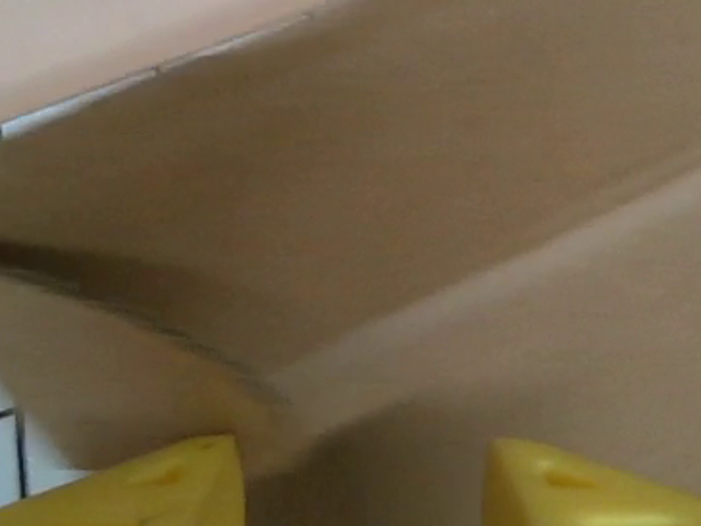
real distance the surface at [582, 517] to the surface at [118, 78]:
44.6 centimetres
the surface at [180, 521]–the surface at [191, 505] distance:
0.3 centimetres
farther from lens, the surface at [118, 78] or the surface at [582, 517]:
The surface at [118, 78]
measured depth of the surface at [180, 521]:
7.2 centimetres
